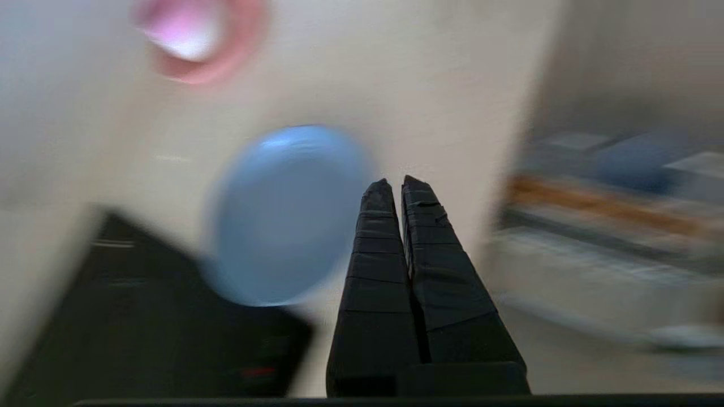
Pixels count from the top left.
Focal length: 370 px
Question: Figure out whether pixel [339, 212] or pixel [214, 174] is nearer the camera.
[A] pixel [339, 212]
[B] pixel [214, 174]
Answer: A

Question: Let me know the depth of pixel [164, 338].
[A] 16.6in
[B] 9.5in
Answer: A

Question: How long would a straight line from pixel [613, 370] to pixel [244, 105] be?
[A] 157.7in
[B] 38.5in
[C] 77.9in
Answer: B

Question: How far from the camera would you say pixel [503, 155] is?
[A] 13.5in
[B] 6.3in
Answer: A

Question: How far away from the viewer does pixel [240, 92] sit?
[A] 20.5in
[B] 37.9in
[C] 70.3in
Answer: A

Question: What is the direct line distance between pixel [339, 212] and pixel [164, 338]?
[A] 67.9in
[B] 18.8in
[C] 35.7in
[D] 9.9in
Answer: D

Question: Checking: how far is pixel [613, 370] from my camera right now?
[A] 33.4in
[B] 23.7in
Answer: A

